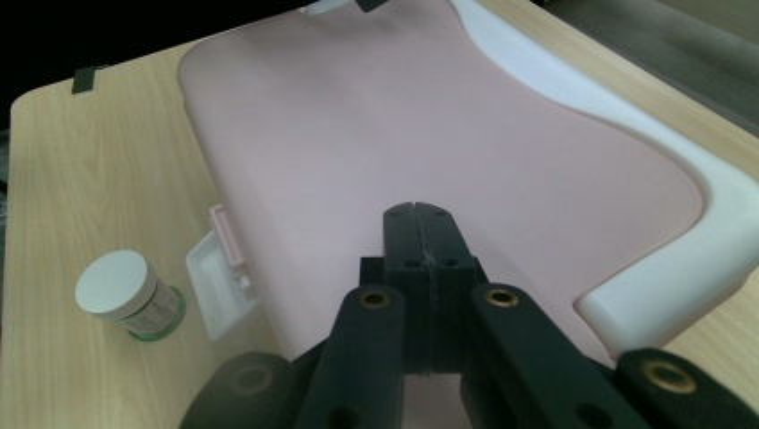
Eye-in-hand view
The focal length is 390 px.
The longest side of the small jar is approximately 6.3 cm.
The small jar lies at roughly 21.9 cm from the camera.
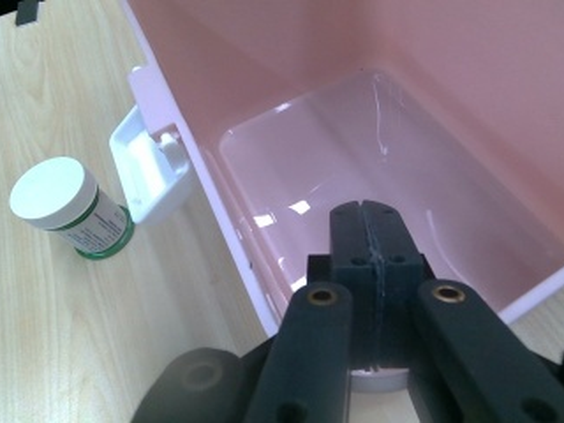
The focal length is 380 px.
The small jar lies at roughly 19.8 cm from the camera.
